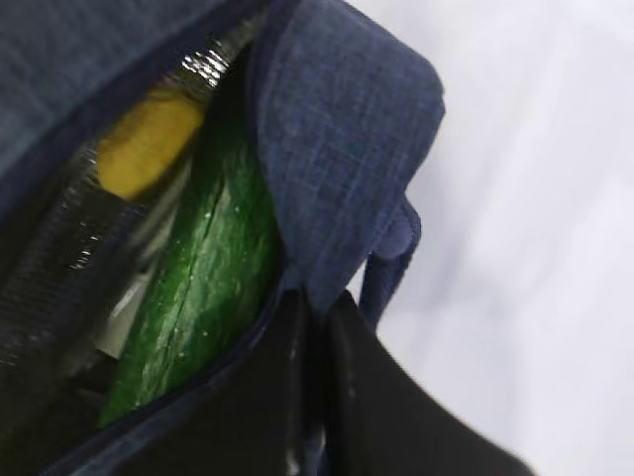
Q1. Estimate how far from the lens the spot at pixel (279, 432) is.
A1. 6.4cm from the camera.

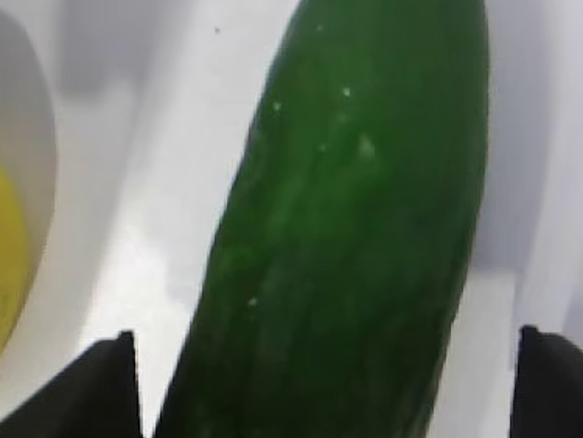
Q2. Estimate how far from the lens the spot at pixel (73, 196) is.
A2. 15.0cm from the camera.

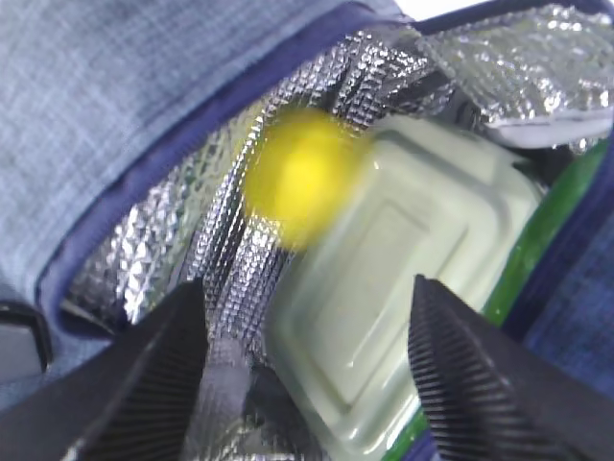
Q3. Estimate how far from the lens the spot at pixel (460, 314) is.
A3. 9.6cm from the camera.

